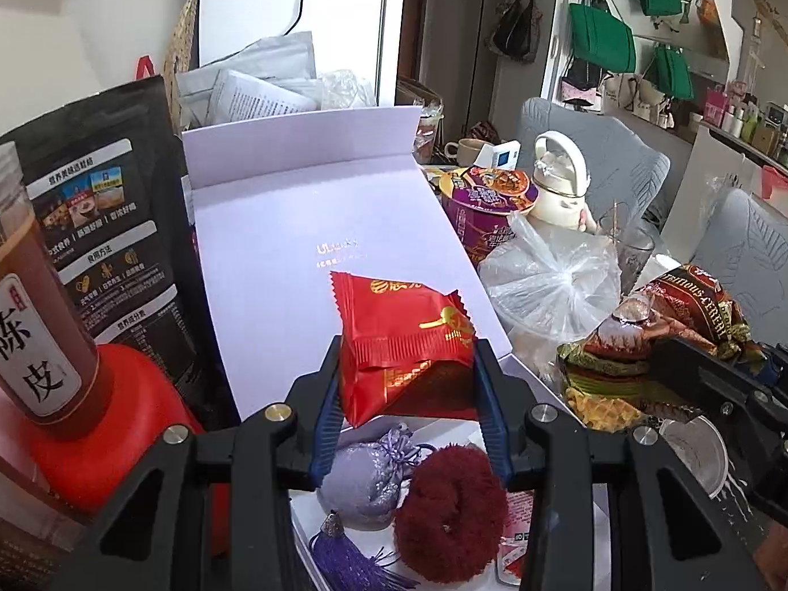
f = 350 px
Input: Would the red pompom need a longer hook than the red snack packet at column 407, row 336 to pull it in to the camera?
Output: yes
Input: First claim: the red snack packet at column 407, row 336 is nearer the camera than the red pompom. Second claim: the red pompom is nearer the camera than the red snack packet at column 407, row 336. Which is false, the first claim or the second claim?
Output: the second claim
